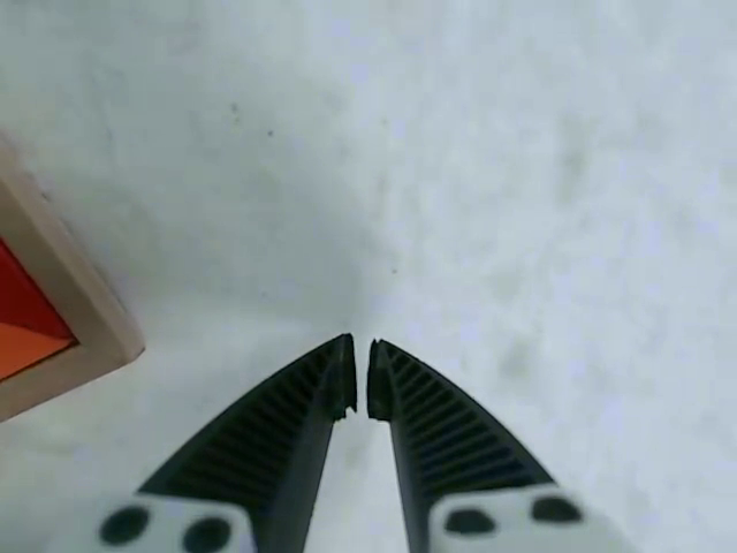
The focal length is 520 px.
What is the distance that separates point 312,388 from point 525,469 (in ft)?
0.149

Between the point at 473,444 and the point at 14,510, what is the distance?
0.153 m

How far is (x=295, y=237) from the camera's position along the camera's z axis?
0.125 metres

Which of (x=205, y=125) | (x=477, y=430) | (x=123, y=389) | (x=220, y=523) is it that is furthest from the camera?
(x=123, y=389)

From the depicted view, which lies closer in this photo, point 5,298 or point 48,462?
point 5,298

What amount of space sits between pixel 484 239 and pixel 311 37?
58 millimetres

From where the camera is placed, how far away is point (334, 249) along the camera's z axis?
125 millimetres

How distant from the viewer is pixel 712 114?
111 millimetres

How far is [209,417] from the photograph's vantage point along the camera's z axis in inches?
5.70

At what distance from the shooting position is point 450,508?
75 mm

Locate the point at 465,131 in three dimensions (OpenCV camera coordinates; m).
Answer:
(0.018, -0.032, 0.114)

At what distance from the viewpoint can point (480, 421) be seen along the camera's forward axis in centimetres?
9.8

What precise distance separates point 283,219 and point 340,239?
0.014m

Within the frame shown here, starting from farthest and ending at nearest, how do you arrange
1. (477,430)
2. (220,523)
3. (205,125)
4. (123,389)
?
(123,389) > (205,125) > (477,430) > (220,523)

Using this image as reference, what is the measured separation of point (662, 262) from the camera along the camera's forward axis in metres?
0.123

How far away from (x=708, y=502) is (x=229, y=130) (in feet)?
0.531

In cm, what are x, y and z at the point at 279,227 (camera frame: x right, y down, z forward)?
(-2.4, -1.2, 12.4)

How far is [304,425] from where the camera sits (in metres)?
0.099

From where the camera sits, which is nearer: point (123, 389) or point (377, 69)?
point (377, 69)

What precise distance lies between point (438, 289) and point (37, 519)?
0.145 metres

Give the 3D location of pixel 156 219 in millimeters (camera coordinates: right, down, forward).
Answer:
(-54, -14, 124)

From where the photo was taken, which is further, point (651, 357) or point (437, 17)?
point (651, 357)

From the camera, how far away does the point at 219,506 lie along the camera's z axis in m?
0.078
